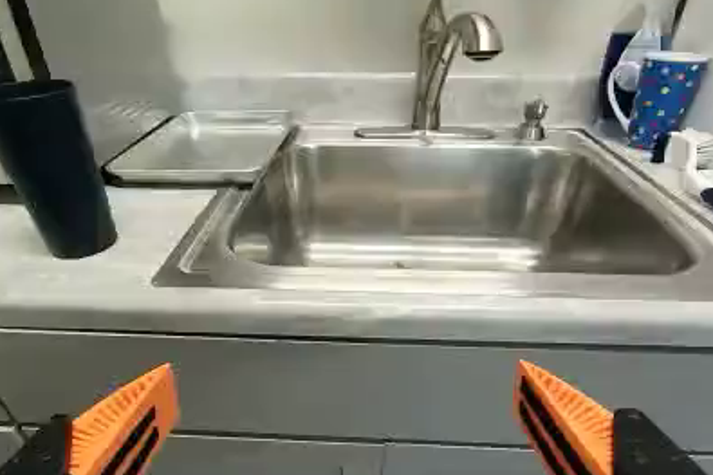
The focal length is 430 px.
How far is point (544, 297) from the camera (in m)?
0.423
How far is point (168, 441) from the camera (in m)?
0.537
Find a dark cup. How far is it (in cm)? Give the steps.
Pixel: (33, 125)
Endpoints: (19, 83), (71, 256)
Size in pixels = √((71 - 19)² + (256 - 83)²) = 181 px
Actual size ≈ 18.1 cm
Depth = focal length × actual size / size in pixels = 430 × 18.1 / 181 = 43.0 cm
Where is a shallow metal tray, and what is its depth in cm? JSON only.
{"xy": [199, 147], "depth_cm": 76.8}
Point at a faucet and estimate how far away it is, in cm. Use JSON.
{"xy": [472, 33], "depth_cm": 56.2}
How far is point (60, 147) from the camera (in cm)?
41.4
